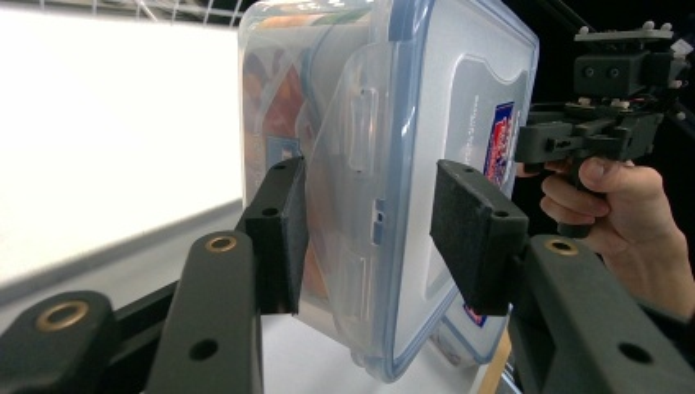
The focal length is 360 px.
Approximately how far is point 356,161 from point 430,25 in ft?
0.163

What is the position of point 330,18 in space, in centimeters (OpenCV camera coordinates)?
(-0.6, -6.4, 12.7)

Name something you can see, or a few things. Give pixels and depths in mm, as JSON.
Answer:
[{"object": "box", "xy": [369, 148], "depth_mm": 114}]

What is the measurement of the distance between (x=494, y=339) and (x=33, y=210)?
525mm

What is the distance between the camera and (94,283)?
291 mm

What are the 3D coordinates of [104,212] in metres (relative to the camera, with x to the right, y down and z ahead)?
(-0.230, 0.014, 0.334)

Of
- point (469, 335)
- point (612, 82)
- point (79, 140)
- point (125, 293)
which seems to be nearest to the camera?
point (612, 82)

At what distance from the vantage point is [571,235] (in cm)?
29.3

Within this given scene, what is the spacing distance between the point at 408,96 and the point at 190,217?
1.106 feet

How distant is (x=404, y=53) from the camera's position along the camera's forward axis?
0.100 metres

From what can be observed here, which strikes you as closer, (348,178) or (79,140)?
(348,178)

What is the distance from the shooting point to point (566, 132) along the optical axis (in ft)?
0.750

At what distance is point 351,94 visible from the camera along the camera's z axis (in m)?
0.117

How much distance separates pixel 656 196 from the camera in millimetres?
257

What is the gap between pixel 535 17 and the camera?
0.984 meters

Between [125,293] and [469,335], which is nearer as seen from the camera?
[125,293]

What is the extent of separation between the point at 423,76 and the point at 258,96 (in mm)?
73

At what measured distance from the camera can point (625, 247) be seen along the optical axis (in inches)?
11.36
